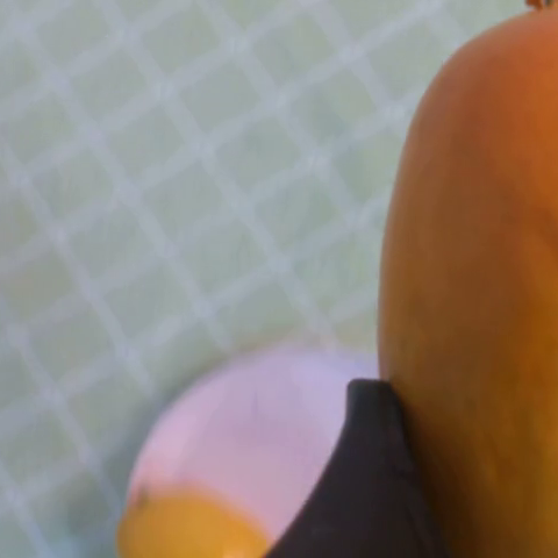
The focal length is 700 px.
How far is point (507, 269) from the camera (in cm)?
8.6
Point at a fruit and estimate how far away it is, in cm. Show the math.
Location: (166, 526)
Edges: (120, 525), (255, 525)
Size in the image = 255 − 120 = 135 px
Physical size ≈ 6.2 cm
Distance from the camera = focal length × physical size ÷ size in the image = 700 × 6.2 ÷ 135 = 32.1 cm
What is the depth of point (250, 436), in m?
0.36
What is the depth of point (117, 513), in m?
0.37
